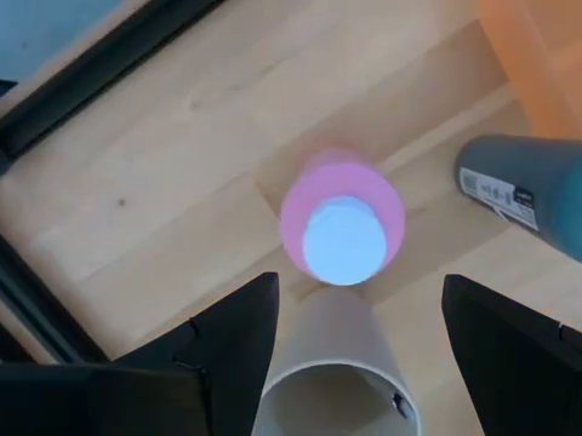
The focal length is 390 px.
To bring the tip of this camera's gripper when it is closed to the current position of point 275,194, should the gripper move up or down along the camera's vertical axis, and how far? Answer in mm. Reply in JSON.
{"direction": "up", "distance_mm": 38}

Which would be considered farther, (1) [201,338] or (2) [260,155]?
(2) [260,155]

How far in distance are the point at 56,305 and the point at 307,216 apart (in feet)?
0.89

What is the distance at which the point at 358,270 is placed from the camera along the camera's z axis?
126mm

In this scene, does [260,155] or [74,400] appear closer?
[74,400]

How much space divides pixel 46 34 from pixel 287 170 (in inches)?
45.15

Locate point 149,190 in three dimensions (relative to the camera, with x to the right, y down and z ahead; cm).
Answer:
(-10.4, -2.0, 30.0)

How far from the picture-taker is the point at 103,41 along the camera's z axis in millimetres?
263

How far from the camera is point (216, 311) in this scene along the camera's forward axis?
0.08m

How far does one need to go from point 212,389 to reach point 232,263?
0.814 feet

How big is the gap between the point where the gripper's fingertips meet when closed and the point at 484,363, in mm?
37

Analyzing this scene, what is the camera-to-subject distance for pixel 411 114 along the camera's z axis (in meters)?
0.27

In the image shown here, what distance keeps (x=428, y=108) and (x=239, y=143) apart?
0.443 ft

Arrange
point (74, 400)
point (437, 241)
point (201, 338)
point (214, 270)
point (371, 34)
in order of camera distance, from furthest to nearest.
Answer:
point (214, 270), point (437, 241), point (371, 34), point (201, 338), point (74, 400)

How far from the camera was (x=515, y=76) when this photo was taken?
0.835 ft

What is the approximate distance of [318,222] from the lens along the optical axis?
4.93 inches

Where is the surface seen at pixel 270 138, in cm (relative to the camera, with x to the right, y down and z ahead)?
(-1.4, -5.6, 28.2)

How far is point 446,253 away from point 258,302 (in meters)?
0.24

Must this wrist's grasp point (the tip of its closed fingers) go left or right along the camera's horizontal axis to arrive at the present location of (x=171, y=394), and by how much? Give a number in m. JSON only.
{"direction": "left", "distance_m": 0.034}

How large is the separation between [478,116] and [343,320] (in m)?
0.17

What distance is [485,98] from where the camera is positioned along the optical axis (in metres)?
0.26

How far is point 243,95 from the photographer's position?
10.87 inches

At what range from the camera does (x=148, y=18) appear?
0.26 m

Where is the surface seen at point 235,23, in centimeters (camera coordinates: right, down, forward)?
(-3.6, -12.9, 26.5)

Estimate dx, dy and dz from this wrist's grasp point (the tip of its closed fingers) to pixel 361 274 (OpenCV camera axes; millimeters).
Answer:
(4, -2, 19)

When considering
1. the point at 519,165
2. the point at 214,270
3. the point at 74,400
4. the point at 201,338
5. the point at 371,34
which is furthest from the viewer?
the point at 214,270

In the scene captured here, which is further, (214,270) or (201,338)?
(214,270)
